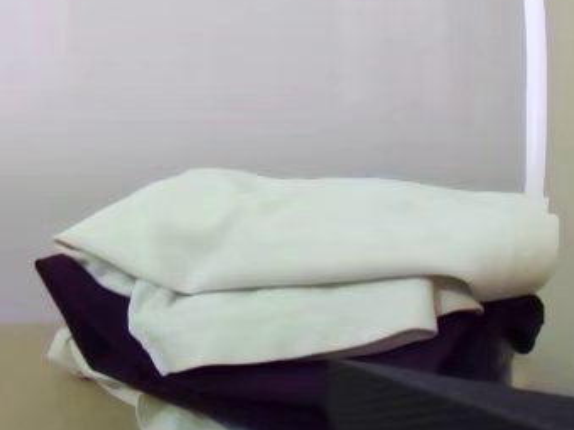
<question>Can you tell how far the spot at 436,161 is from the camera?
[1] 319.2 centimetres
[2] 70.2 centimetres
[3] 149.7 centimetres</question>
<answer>2</answer>
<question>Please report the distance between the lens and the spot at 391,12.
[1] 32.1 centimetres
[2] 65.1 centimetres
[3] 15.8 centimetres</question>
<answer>2</answer>
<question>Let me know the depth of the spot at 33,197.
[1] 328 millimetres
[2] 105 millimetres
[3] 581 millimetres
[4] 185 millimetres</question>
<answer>3</answer>
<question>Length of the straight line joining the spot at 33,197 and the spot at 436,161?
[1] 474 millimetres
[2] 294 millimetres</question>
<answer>1</answer>
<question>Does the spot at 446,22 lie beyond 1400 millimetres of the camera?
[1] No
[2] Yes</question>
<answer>1</answer>
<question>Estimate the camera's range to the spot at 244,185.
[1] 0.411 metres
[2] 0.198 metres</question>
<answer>1</answer>
